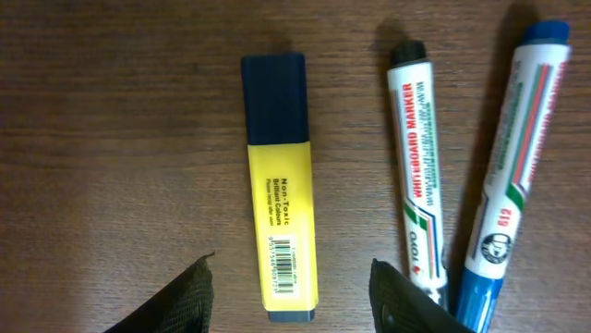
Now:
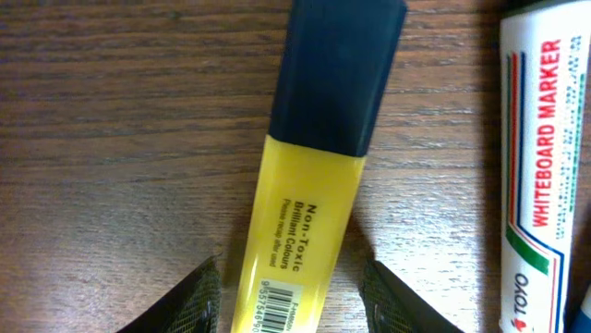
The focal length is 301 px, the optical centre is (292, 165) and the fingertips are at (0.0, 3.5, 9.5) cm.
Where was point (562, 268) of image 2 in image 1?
[435, 225]
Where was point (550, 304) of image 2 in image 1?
[431, 252]
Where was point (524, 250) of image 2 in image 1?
[412, 215]
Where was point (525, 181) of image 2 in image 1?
[407, 168]
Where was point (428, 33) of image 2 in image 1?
[348, 77]
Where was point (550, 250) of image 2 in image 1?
[426, 213]
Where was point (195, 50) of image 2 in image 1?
[206, 85]
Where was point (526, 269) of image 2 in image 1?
[415, 228]
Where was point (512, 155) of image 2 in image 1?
[400, 153]
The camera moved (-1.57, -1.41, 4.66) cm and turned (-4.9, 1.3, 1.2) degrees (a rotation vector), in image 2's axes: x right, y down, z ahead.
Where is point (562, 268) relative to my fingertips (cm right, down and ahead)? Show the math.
Same point in image 1: (435, 225)
Lens distortion: small
Without the rotation = (435, 225) rotated by (4.9, -1.3, -1.2) degrees = (426, 195)
Parallax in x = 426 - 562 = -136 px
Pixels from centre = 426 - 292 = 134 px
Depth = (focal length * move right - pixels from centre * move ahead) / parallax = (301 * (-1.57) - 134 * 4.66) / (-136) = (-472.57 - 624.44) / (-136) = -1097.01 / (-136) = 8.1 cm
Right of the camera = (x - centre x) * depth / focal length = (562 - 292) * 8.1 / 301 = 7.3 cm
Down from the camera = (y - centre y) * depth / focal length = (268 - 165) * 8.1 / 301 = 2.8 cm
Offset = (right, down, depth) - fingertips = (7.3, 2.8, 8.1) - (0.0, 3.5, 9.5) = (7.3, -0.7, -1.4) cm
Between the fingers? no
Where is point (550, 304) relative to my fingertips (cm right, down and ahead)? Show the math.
Same point in image 1: (431, 252)
Lens distortion: small
Without the rotation = (431, 252) rotated by (4.9, -1.3, -1.2) degrees = (422, 221)
Parallax in x = 422 - 550 = -128 px
Pixels from centre = 422 - 292 = 130 px
Depth = (focal length * move right - pixels from centre * move ahead) / parallax = (301 * (-1.57) - 130 * 4.66) / (-128) = (-472.57 - 605.8) / (-128) = -1078.37 / (-128) = 8.4 cm
Right of the camera = (x - centre x) * depth / focal length = (550 - 292) * 8.4 / 301 = 7.2 cm
Down from the camera = (y - centre y) * depth / focal length = (304 - 165) * 8.4 / 301 = 3.9 cm
Offset = (right, down, depth) - fingertips = (7.2, 3.9, 8.4) - (0.0, 3.5, 9.5) = (7.2, 0.4, -1.1) cm
Between the fingers? no
